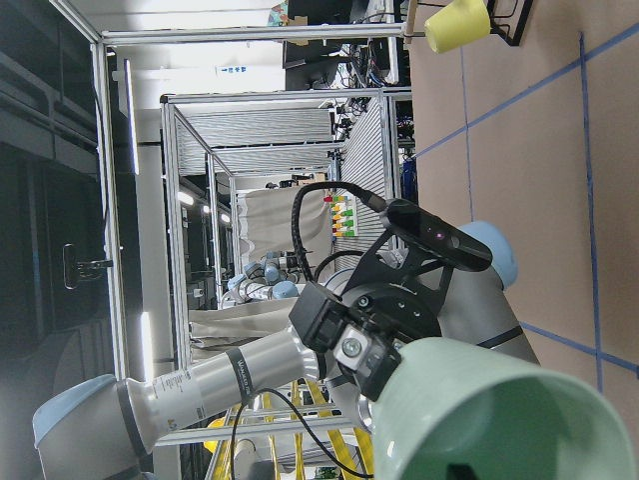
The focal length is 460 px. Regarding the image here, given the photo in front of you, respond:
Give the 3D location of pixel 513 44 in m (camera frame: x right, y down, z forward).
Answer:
(0.329, -0.331, 0.787)

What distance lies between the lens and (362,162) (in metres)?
2.564

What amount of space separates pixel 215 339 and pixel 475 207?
4.192 ft

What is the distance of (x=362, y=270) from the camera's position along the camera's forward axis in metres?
0.405

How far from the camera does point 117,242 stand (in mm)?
1319

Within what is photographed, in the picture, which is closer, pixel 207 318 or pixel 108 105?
pixel 108 105

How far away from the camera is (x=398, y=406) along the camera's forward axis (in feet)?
0.770

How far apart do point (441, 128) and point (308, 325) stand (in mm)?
960

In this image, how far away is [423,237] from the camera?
370 mm

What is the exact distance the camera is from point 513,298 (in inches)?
33.96

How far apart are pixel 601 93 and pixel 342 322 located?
496 mm

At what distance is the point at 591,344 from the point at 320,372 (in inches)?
15.60

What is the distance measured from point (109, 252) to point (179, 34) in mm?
666

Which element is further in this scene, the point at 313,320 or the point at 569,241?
the point at 569,241

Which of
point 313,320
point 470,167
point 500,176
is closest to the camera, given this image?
point 313,320

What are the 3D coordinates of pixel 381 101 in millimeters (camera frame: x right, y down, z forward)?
(269, -601, 2028)

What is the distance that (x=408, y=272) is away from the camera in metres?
0.404

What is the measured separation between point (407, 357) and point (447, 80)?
0.989m

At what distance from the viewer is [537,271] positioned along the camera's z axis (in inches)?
30.37

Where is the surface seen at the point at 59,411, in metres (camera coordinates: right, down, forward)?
(-0.314, 0.208, 0.554)

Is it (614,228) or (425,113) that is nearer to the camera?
(614,228)

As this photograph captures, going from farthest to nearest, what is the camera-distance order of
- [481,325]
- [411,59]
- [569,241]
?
[411,59]
[569,241]
[481,325]

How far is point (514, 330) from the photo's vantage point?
0.436 metres
